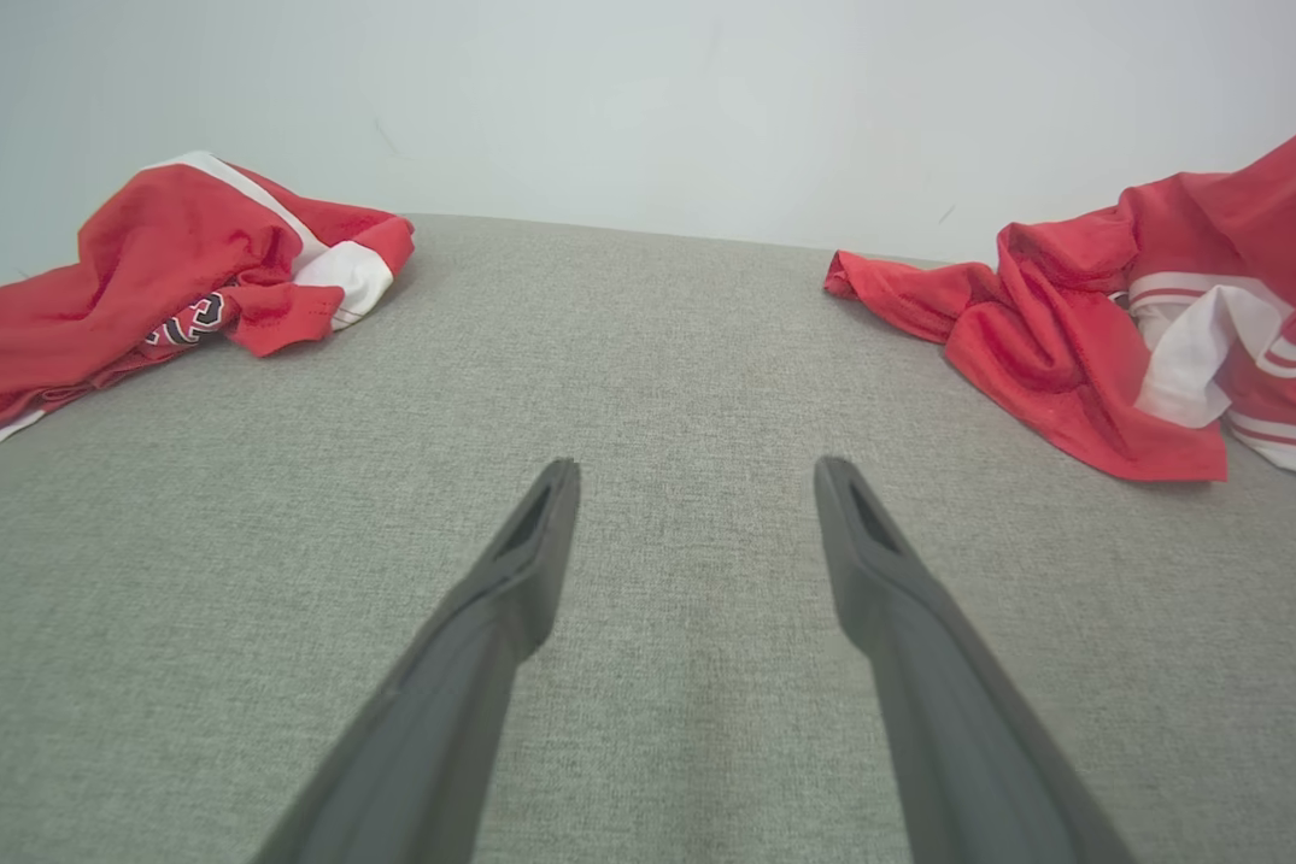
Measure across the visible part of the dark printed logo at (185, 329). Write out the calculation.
True size: about 3.6 cm
Opposite edges: (160, 345), (224, 305)
Size in pixels = sqrt((224 - 160)^2 + (345 - 305)^2) = 75 px
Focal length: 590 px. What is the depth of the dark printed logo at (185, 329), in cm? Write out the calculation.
Depth = focal length * true size / size in pixels = 590 * 3.6 / 75 = 28.3 cm
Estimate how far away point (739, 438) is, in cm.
25.1
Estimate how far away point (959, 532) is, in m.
0.223
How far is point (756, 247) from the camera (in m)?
0.450
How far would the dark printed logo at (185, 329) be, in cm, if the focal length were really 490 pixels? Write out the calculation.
Depth = focal length * true size / size in pixels = 490 * 3.6 / 75 = 23.5 cm
